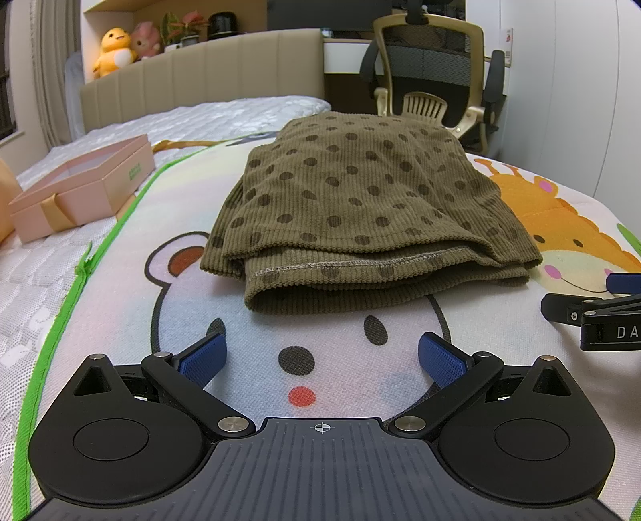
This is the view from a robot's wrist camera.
I'm trying to tell which is farther from the camera, point [146, 119] or point [369, 360].

Point [146, 119].

Along the viewing direction, how far away is point [167, 47]? No need to be exact.

1231mm.

What's the camera depth reading for point [176, 53]? No need to be exact.

1044mm.

